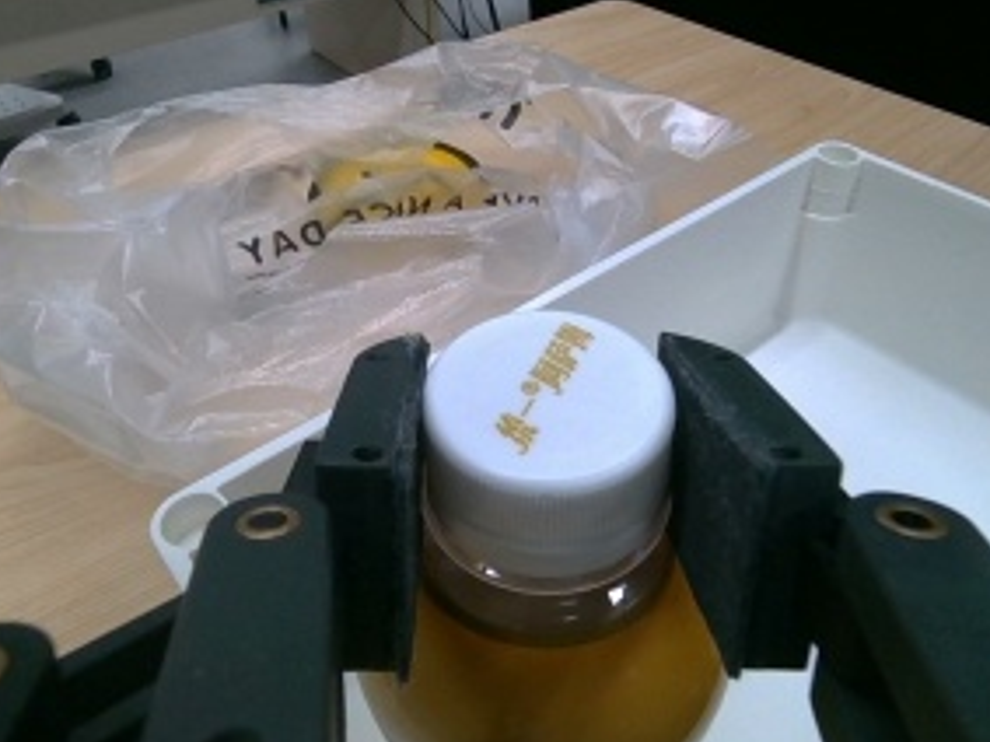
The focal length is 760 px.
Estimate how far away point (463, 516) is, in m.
0.085
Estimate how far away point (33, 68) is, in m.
1.291
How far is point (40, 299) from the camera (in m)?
0.246
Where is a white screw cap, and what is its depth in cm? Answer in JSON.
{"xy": [547, 414], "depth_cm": 8.7}
